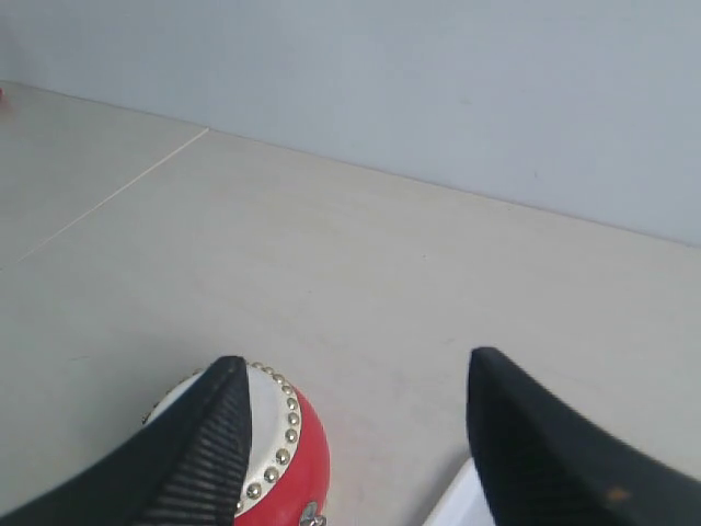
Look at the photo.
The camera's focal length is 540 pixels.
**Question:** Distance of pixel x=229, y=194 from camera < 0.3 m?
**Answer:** no

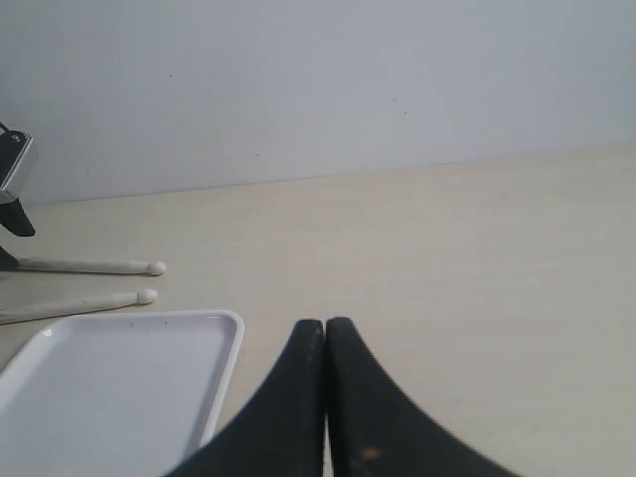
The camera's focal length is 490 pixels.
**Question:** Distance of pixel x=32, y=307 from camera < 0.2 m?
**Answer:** no

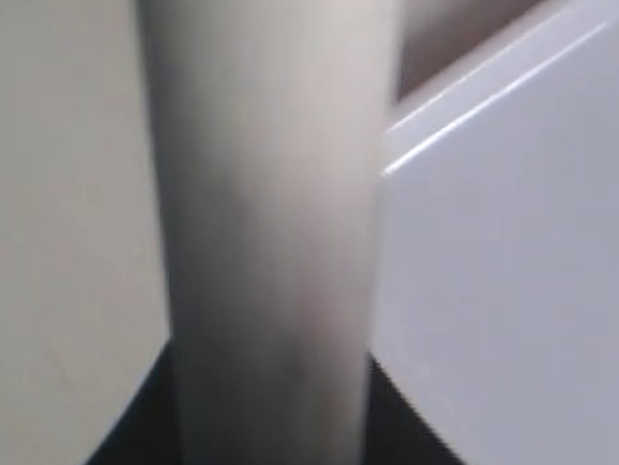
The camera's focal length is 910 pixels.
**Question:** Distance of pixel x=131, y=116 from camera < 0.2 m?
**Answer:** no

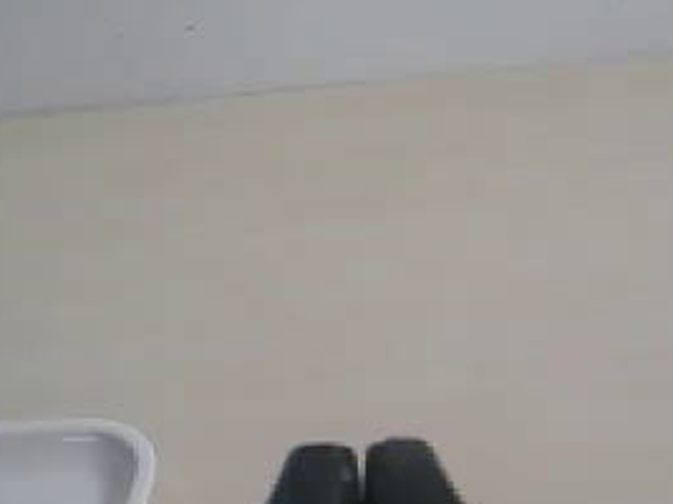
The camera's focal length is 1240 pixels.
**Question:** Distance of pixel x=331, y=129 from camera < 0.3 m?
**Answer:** no

